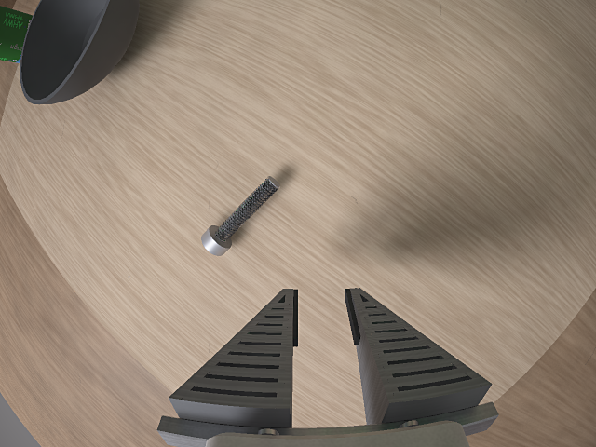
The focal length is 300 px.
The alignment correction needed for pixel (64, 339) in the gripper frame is 25 cm to the left and 13 cm down.
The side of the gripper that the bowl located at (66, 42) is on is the left.
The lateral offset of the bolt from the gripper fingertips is 5 cm to the left.
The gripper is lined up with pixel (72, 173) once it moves 19 cm to the left and 4 cm up.
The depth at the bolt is 15 cm.
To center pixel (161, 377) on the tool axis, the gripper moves 12 cm to the left and 11 cm down.
